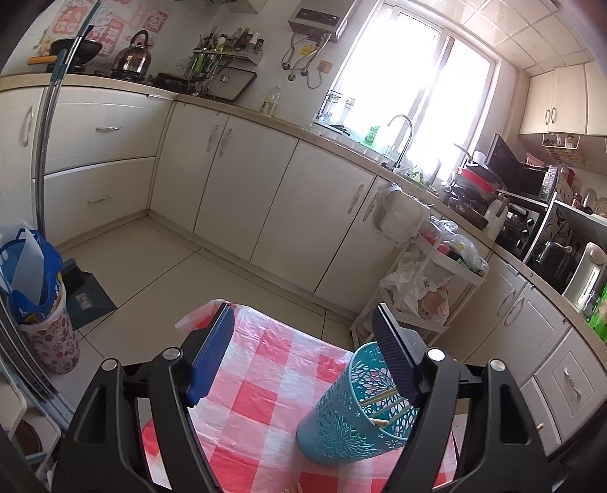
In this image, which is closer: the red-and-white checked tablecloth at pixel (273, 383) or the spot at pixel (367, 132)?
The red-and-white checked tablecloth at pixel (273, 383), it seems.
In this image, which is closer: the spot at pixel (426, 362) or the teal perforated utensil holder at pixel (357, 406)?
The spot at pixel (426, 362), it seems.
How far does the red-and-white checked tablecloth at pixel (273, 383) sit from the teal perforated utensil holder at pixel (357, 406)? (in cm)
The distance is about 18.8 cm.
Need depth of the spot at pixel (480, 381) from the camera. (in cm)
It's 5.5 cm away.
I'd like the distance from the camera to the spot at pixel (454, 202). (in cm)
99.5 cm.
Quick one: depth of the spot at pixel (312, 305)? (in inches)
Its depth is about 48.5 in.
